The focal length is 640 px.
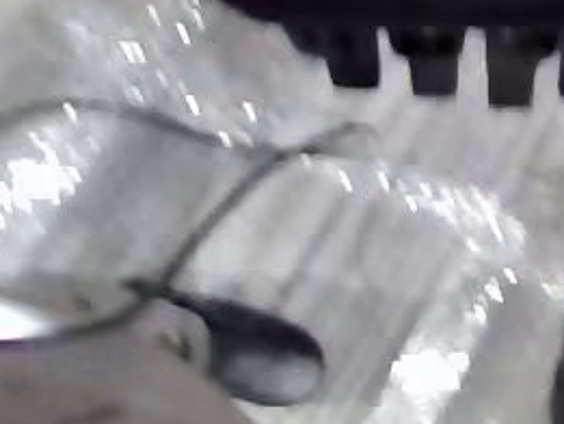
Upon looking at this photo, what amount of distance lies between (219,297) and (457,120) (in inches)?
11.21

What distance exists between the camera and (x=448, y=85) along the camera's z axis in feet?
0.332

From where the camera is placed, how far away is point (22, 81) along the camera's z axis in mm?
672

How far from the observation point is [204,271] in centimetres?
64.6

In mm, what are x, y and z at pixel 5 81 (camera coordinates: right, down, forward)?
(-241, -122, 674)

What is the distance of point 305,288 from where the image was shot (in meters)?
0.637

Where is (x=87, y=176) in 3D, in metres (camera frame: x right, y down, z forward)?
(-0.169, -0.034, 0.660)

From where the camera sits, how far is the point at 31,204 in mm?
664

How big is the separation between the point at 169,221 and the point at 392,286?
215 mm

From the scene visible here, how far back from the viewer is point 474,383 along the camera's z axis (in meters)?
0.621

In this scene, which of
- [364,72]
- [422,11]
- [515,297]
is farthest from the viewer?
[515,297]

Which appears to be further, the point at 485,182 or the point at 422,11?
the point at 485,182

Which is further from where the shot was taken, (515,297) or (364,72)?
(515,297)

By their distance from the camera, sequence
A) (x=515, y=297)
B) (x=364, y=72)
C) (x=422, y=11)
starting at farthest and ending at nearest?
1. (x=515, y=297)
2. (x=364, y=72)
3. (x=422, y=11)

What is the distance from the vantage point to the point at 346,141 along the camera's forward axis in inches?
25.33

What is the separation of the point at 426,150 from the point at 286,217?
0.499 ft

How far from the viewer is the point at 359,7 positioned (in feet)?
0.192

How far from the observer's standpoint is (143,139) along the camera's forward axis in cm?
65.7

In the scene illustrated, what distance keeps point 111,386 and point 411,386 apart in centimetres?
44.2

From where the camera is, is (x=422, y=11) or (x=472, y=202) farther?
(x=472, y=202)

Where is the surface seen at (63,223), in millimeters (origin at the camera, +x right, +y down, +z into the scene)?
(-187, 9, 660)

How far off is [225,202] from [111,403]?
1.454 ft

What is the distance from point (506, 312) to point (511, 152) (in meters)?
0.163
